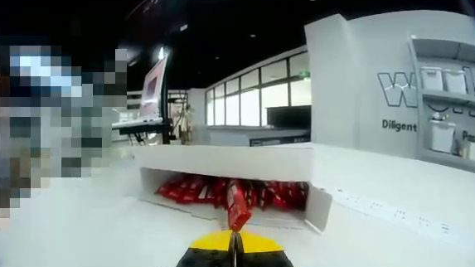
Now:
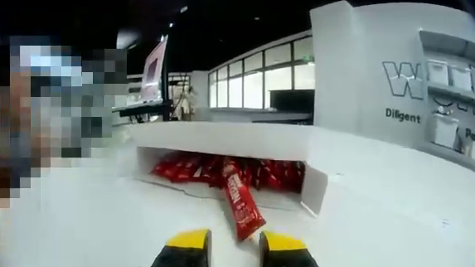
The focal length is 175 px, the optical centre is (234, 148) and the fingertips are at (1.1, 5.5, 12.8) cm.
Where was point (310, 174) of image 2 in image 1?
[313, 193]
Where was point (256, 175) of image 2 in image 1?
[261, 196]
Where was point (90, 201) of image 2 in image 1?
[95, 221]
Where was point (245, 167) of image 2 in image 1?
[250, 189]
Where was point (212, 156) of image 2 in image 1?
[217, 177]
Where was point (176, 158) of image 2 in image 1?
[180, 180]
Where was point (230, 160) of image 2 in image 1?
[234, 182]
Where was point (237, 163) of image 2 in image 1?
[241, 185]
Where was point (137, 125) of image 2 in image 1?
[137, 144]
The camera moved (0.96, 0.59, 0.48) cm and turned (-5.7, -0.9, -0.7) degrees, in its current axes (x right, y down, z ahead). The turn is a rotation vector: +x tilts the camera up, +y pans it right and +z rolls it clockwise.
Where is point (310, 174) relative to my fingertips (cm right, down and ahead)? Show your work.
In image 1: (313, 193)
Lens distortion: small
Corrected for the turn = (313, 193) rotated by (5.7, 0.9, 0.7) degrees = (314, 176)
Parallax in x = 314 − 310 = 4 px, too small to triangulate
Estimated depth ≈ 17.0 cm
Right of the camera ≈ 8.0 cm
Down from the camera ≈ 2.7 cm
Offset = (right, down, depth) − fingertips = (8.0, 2.7, 17.0) − (1.1, 5.5, 12.8) = (6.9, -2.8, 4.2) cm
Would closing now pinch that exact spot? no
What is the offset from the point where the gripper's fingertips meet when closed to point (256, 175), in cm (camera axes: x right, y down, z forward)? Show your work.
In image 1: (261, 196)
Lens distortion: small
Corrected for the turn = (261, 196) rotated by (5.7, 0.9, 0.7) degrees = (263, 178)
Parallax in x = 263 − 256 = 7 px, too small to triangulate
Estimated depth ≈ 21.6 cm
Right of the camera = (x − centre x) × depth ÷ focal length = (256 − 234) × 21.6 ÷ 175 = 2.7 cm
Down from the camera = (y − centre y) × depth ÷ focal length = (175 − 148) × 21.6 ÷ 175 = 3.3 cm
Offset = (right, down, depth) − fingertips = (2.7, 3.3, 21.6) − (1.1, 5.5, 12.8) = (1.6, -2.2, 8.8) cm
Would closing now pinch that exact spot? no
